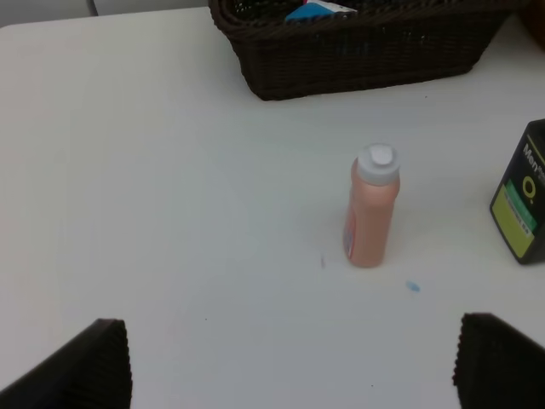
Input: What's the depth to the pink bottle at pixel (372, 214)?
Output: I'd estimate 362 millimeters.
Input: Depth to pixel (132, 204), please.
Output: Depth: 478 millimeters.
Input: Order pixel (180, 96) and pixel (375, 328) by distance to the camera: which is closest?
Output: I'd say pixel (375, 328).
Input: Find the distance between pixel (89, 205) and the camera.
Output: Around 479 millimeters.
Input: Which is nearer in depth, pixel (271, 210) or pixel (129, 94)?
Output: Closer: pixel (271, 210)
